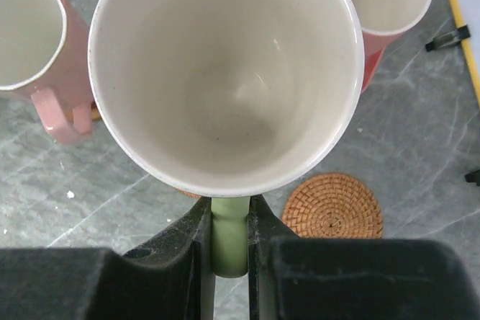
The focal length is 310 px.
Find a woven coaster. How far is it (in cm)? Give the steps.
Location: (332, 209)
Endpoints: (285, 206), (378, 206)
Size in the image = 378 − 285 = 93 px
True size ≈ 9.9 cm
Distance = focal length × true size / size in the image = 310 × 9.9 / 93 = 33.0 cm
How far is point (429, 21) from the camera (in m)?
0.344
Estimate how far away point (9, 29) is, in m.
0.214
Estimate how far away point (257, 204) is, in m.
0.119
